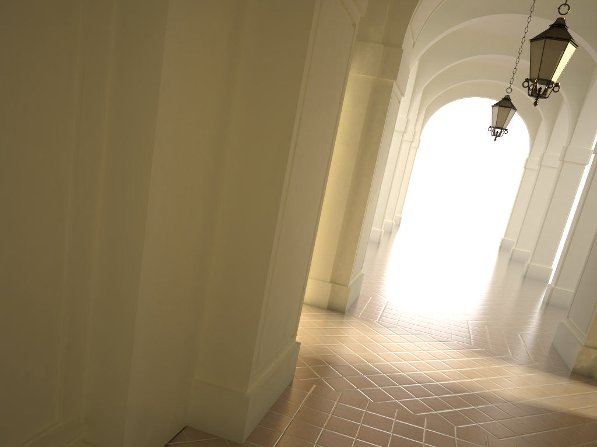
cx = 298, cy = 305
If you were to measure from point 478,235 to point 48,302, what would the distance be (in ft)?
88.3

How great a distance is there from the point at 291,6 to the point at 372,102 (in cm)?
450

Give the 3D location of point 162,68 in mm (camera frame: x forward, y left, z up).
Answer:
(2653, 704, 1231)

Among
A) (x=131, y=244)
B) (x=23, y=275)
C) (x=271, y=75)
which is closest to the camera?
(x=23, y=275)

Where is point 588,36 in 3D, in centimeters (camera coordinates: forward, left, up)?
(1100, -625, 579)

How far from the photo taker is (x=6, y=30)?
2114 millimetres

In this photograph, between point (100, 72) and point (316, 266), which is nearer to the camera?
point (100, 72)

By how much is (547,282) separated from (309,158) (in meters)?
13.8

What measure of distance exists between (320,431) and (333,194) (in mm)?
4418

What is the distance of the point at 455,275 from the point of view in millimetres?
13745

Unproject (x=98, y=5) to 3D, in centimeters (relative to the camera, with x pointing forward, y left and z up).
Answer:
(252, 99, 148)

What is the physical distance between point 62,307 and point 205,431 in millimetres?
1776

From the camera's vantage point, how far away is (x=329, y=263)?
26.9 ft

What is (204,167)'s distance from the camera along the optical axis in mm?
3379

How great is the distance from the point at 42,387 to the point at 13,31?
5.95 feet

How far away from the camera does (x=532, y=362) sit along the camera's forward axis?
7671 millimetres

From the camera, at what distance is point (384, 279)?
11.5 m

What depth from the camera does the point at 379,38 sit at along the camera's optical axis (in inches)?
286

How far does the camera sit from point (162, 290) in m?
3.25

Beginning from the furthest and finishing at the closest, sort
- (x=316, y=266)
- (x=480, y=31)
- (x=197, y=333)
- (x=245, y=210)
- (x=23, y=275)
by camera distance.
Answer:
(x=480, y=31) → (x=316, y=266) → (x=197, y=333) → (x=245, y=210) → (x=23, y=275)

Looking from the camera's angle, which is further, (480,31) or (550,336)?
(480,31)

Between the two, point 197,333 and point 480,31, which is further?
point 480,31

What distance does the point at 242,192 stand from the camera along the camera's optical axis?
3721 millimetres
